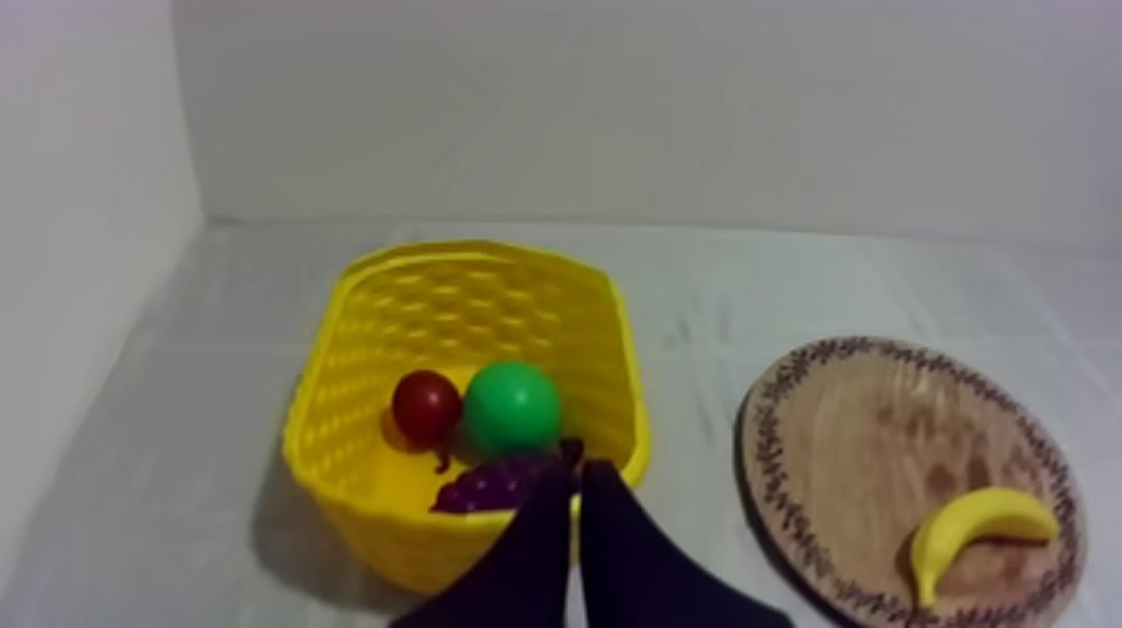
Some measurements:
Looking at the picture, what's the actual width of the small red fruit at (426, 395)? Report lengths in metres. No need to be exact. It measures about 0.05 metres.
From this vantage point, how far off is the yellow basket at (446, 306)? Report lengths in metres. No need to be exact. Depth: 0.47 metres.
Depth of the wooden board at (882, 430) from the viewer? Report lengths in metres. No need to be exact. Looks like 0.48 metres.
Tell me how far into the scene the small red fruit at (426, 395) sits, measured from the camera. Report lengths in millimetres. 422 millimetres from the camera.
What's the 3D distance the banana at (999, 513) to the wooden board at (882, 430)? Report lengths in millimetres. About 130 millimetres.
